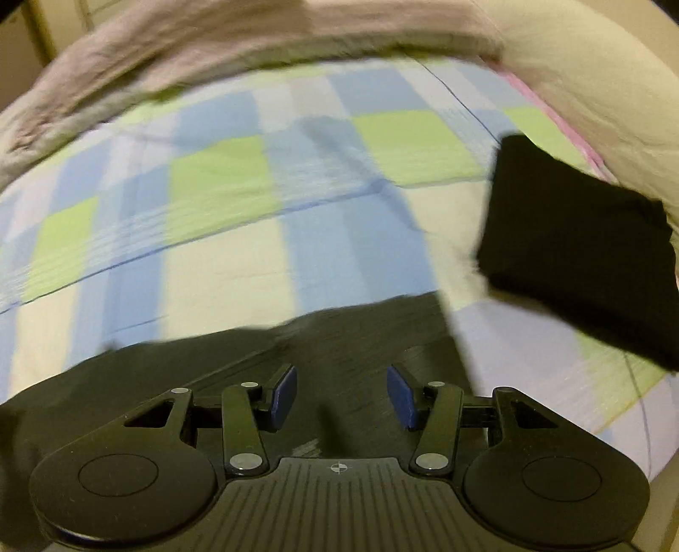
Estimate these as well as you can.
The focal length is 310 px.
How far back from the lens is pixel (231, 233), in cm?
34.6
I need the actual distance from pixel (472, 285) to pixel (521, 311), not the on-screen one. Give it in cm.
6.1
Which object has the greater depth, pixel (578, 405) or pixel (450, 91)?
pixel (450, 91)
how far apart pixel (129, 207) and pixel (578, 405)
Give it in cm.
61.0
